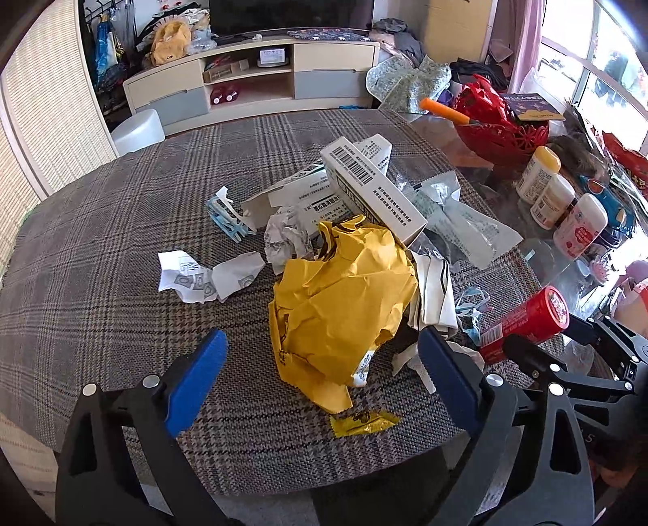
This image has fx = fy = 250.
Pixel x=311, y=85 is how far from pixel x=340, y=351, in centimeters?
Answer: ~147 cm
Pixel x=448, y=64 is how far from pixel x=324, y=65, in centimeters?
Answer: ~80 cm
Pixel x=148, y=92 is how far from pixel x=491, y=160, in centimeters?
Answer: ~158 cm
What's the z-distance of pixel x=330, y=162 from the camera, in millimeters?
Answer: I'd estimate 176 mm.
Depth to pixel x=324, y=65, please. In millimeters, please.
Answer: I'd estimate 1062 mm.
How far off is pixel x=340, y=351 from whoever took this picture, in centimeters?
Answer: Around 13 cm.
